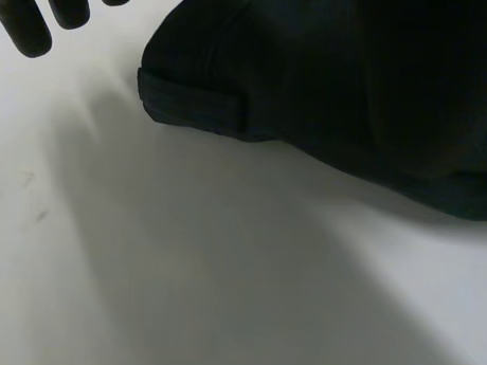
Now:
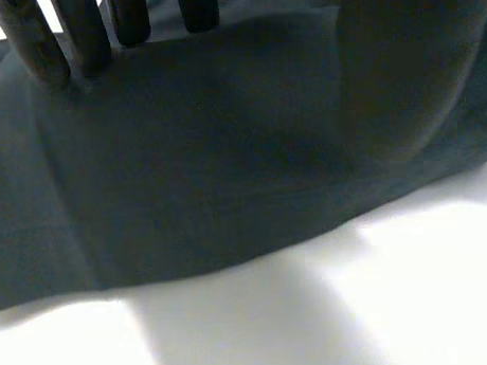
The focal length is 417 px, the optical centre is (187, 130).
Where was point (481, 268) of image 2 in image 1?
out of view
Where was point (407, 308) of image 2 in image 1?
out of view
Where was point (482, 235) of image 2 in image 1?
out of view
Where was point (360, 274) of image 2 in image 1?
out of view
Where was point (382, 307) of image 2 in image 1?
out of view
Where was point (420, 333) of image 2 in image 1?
out of view
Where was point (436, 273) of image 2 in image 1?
out of view
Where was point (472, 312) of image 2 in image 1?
out of view
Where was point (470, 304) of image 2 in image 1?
out of view
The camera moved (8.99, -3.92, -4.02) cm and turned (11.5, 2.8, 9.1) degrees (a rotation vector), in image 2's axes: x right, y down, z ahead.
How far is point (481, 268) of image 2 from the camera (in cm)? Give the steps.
Match in image 1: out of view, so can't triangulate
Depth by eye: about 19.7 cm
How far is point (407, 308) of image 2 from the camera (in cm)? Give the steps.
Match in image 1: out of view, so can't triangulate
Depth by eye: about 19.1 cm
